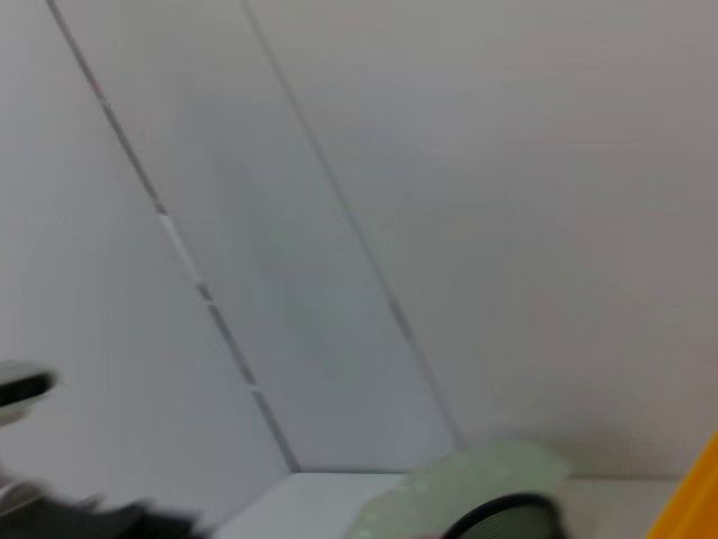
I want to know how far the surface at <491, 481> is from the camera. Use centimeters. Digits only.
62.4
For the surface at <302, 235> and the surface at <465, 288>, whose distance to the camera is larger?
surface at <302, 235>
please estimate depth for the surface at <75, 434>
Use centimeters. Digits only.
89.7
